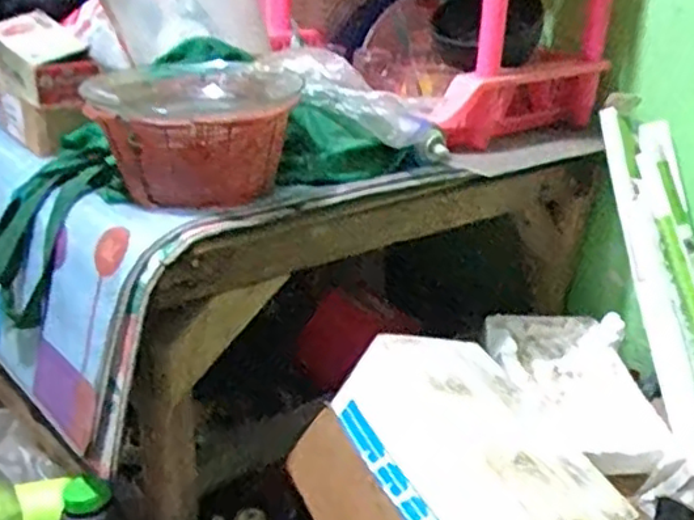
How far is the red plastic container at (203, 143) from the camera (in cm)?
74.6
